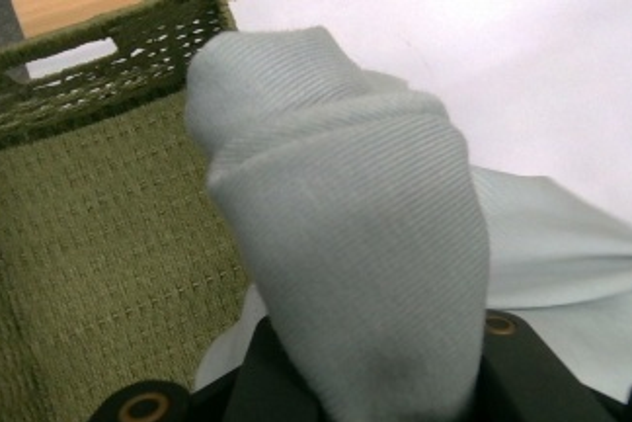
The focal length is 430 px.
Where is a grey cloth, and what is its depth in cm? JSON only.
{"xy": [342, 188], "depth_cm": 6.0}
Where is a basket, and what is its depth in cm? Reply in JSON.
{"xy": [80, 278], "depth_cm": 37.2}
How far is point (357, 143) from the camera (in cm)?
6.1
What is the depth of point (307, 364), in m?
0.066
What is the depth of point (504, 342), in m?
0.075
